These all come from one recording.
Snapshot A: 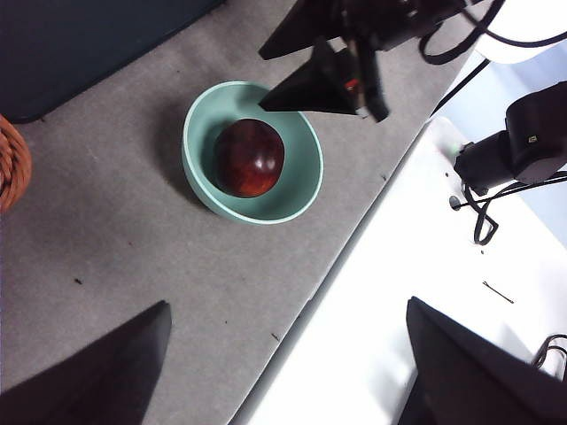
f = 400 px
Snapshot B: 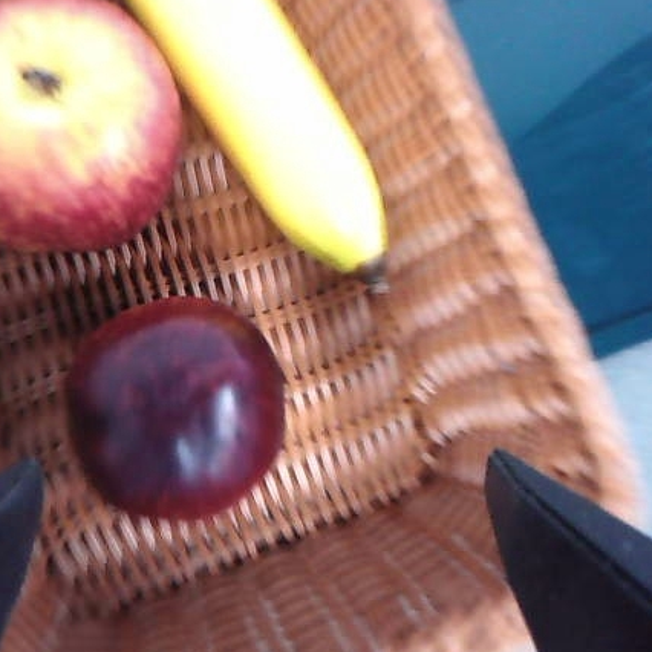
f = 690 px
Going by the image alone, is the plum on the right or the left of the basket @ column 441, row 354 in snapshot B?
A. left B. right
A
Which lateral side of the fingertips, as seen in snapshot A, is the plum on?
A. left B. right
A
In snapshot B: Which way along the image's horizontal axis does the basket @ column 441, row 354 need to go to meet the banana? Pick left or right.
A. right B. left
B
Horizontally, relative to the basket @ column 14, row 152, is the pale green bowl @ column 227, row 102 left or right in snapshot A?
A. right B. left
A
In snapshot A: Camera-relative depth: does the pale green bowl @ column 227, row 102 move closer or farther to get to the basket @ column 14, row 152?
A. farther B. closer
B
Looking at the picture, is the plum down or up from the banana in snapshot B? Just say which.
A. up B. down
B
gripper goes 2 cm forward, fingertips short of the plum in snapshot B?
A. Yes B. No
A
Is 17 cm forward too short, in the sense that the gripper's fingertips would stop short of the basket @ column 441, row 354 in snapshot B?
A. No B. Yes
A
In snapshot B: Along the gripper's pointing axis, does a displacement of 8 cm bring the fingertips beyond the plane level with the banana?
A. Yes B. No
B
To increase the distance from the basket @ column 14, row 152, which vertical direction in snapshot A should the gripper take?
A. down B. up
A
